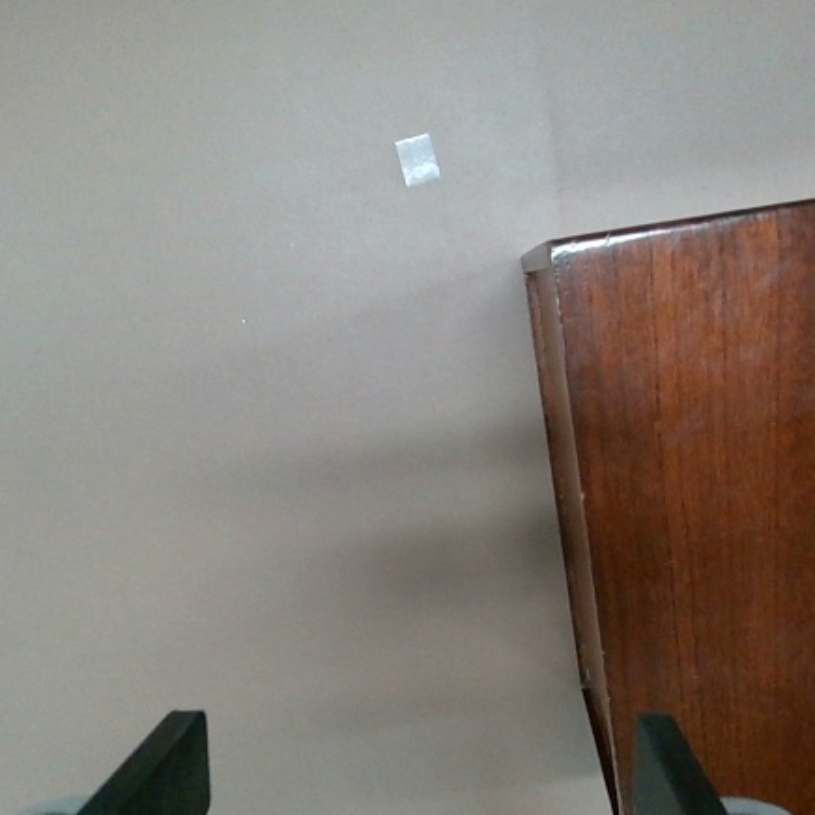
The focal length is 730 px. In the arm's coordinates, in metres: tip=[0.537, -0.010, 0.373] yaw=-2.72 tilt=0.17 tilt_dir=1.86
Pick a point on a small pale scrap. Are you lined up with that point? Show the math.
Small pale scrap: pixel (417, 159)
Spot straight below the gripper: (464, 409)
Error right in the picture ≈ -0.027 m
Error up in the picture ≈ 0.173 m
Picture right, in the arm's axes = (cos(yaw), sin(yaw)) = (cos(-2.72), sin(-2.72)) = (-0.912, -0.409)
Picture up, in the arm's axes = (-sin(yaw), cos(yaw)) = (0.409, -0.912)
Move = error right · picture right + error up · picture up = -0.027 · (-0.912, -0.409) + 0.173 · (0.409, -0.912) = (0.095, -0.147) m
Target = tip + move = (0.537, -0.010) + (0.095, -0.147) = (0.632, -0.157) m
Length of the move = √(0.095² + (-0.147)²) = 0.175 m
Lined up (within 0.02 m)? 0.175 ≥ 0.02, so no
